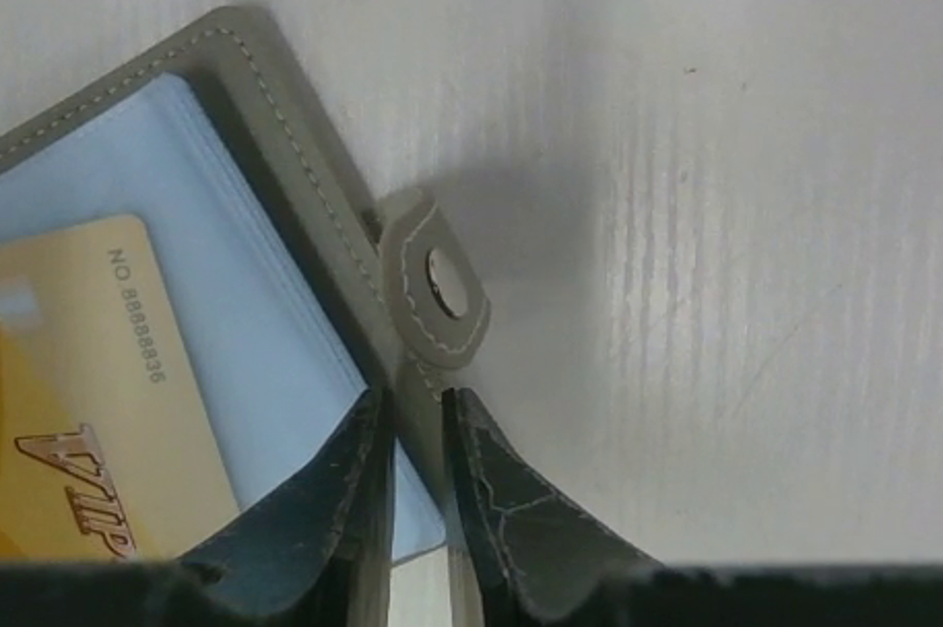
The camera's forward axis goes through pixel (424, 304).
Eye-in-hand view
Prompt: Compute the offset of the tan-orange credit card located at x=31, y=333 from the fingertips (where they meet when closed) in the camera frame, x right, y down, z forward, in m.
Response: -0.069, -0.012, 0.011

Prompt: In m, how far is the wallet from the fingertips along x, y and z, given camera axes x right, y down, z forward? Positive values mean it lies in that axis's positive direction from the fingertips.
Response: -0.016, -0.018, 0.011

